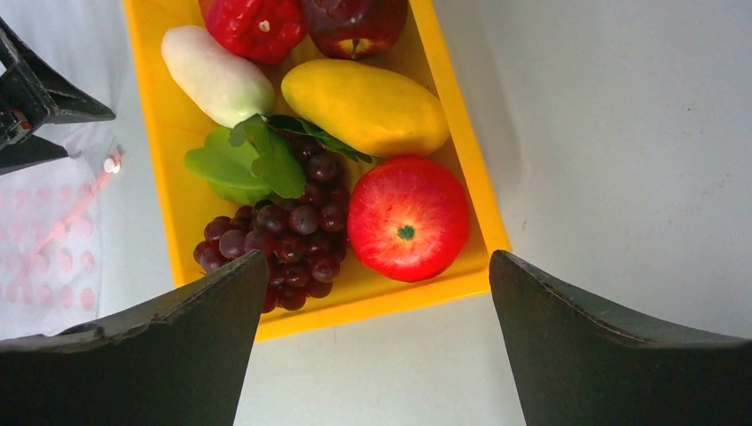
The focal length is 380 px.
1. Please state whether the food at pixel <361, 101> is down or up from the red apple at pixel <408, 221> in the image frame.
up
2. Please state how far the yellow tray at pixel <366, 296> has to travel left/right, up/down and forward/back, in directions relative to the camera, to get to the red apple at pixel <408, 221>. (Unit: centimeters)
right 2.3 cm, up 4.8 cm, back 3.7 cm
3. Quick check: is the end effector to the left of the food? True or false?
false
